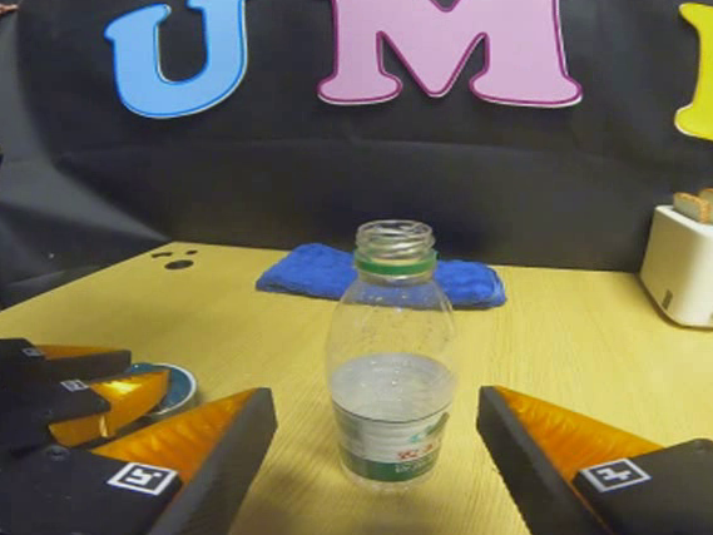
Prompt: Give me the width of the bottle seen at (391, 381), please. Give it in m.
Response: 0.056

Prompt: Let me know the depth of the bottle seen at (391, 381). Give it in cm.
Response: 17.5

